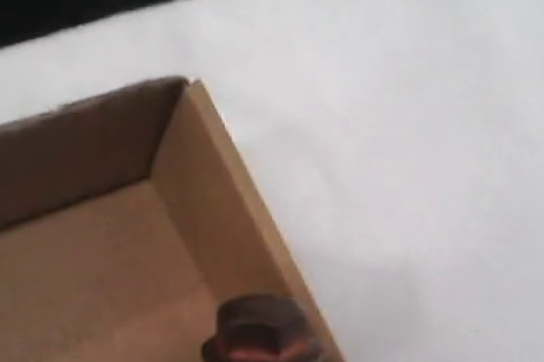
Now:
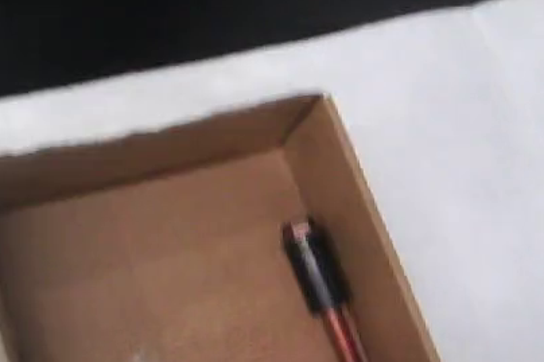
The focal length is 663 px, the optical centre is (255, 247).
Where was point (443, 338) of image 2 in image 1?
out of view
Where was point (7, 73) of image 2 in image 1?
out of view
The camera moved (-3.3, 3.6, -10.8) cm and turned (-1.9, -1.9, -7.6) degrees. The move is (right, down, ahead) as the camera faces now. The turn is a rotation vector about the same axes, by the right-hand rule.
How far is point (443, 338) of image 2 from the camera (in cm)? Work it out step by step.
Match in image 1: out of view, so can't triangulate
Depth by eye ~ 31.1 cm
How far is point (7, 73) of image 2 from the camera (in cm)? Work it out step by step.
Match in image 1: out of view, so can't triangulate
Depth by eye ~ 28.9 cm
